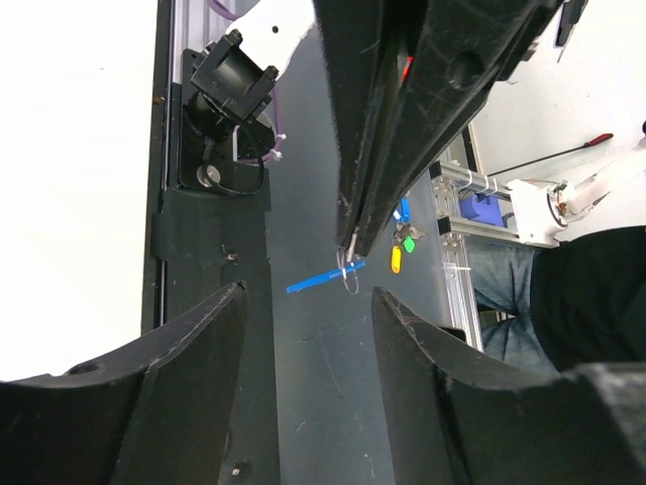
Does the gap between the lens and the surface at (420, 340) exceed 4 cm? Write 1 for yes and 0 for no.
1
